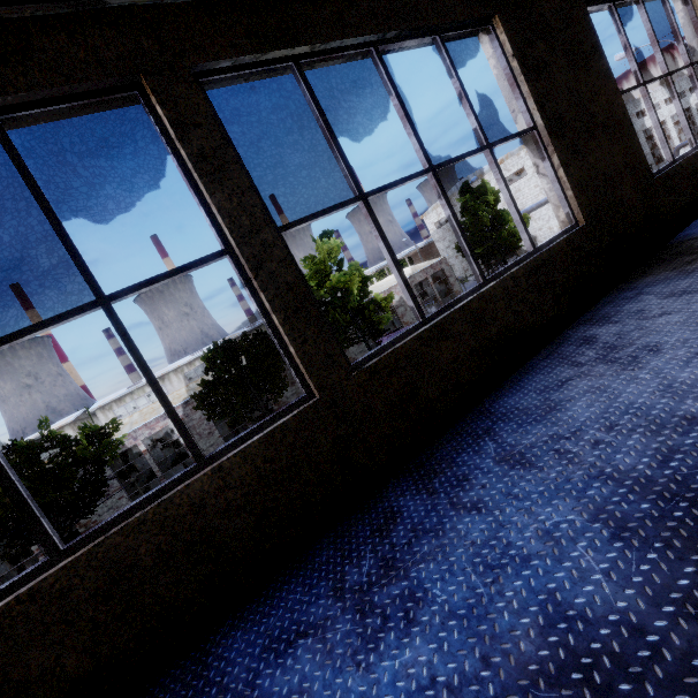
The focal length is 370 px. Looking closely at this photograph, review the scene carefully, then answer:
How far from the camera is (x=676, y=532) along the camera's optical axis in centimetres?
157

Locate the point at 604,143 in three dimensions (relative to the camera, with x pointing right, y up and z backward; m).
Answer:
(3.40, 2.75, -4.99)

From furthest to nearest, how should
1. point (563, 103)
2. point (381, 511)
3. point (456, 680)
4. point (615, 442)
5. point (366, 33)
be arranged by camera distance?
point (563, 103) → point (366, 33) → point (381, 511) → point (615, 442) → point (456, 680)

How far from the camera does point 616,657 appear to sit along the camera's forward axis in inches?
50.4

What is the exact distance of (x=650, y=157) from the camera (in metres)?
50.7

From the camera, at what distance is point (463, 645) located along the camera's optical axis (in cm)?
156

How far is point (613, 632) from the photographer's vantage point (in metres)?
1.35

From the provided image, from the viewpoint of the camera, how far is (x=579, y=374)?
125 inches

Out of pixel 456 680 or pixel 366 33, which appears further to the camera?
pixel 366 33

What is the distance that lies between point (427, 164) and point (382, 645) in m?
3.85

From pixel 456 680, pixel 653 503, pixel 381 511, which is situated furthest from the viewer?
pixel 381 511

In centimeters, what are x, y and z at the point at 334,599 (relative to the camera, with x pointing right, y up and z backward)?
(-9, -146, -215)

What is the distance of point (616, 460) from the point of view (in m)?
2.10

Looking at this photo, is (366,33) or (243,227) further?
(366,33)

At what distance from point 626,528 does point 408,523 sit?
1.20 m

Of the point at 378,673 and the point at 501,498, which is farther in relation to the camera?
the point at 501,498

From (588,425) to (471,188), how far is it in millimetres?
29682

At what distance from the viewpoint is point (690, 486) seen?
173 cm

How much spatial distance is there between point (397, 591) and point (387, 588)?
0.08 metres

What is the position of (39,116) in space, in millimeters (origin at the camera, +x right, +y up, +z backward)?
(-2045, 1534, -2392)

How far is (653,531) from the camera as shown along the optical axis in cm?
162

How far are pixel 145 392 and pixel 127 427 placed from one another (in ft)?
68.5

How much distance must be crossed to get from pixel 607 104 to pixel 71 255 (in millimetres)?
6611
